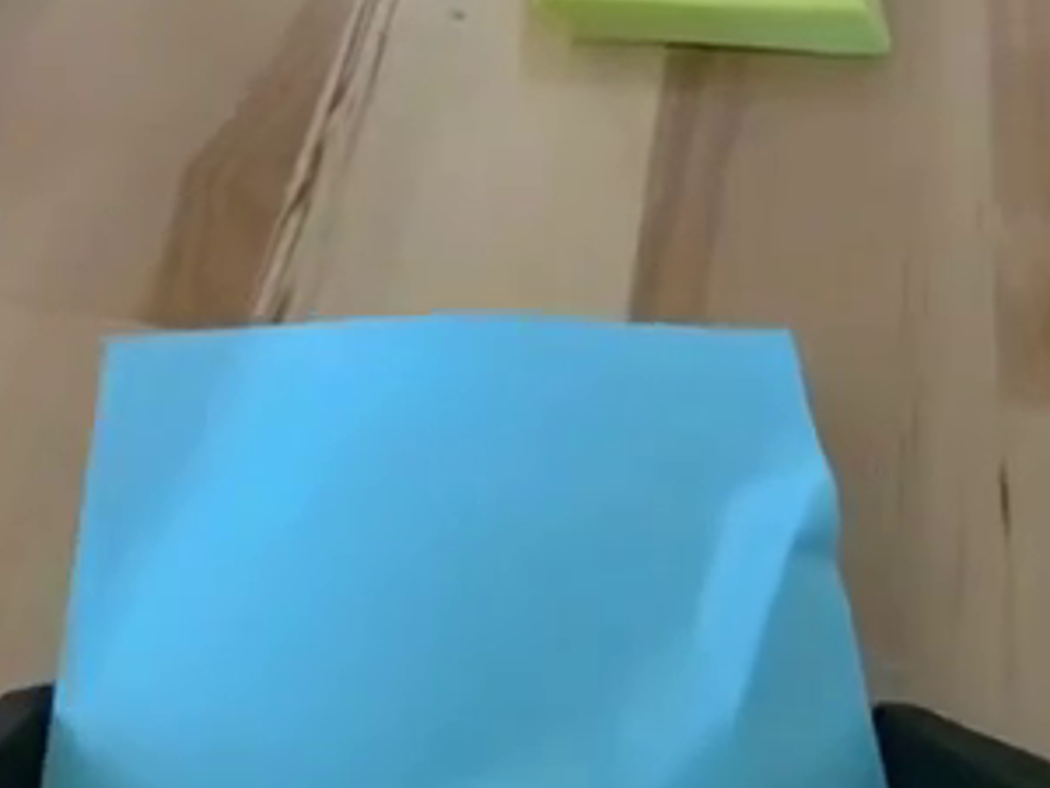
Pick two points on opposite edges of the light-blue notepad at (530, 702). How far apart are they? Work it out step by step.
True size ≈ 6.9 cm
Edge pixels: (55, 713), (866, 695)
Apparent size = √((866 - 55)² + (713 - 695)²) = 811 px
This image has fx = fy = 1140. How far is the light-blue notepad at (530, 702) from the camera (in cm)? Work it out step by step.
Distance = focal length · true size / apparent size = 1140 · 6.9 / 811 = 9.7 cm
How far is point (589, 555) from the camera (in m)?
0.100
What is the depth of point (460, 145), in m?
0.128
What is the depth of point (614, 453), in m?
0.103
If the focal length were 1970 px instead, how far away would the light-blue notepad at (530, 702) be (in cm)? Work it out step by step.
Distance = focal length · true size / apparent size = 1970 · 6.9 / 811 = 16.8 cm
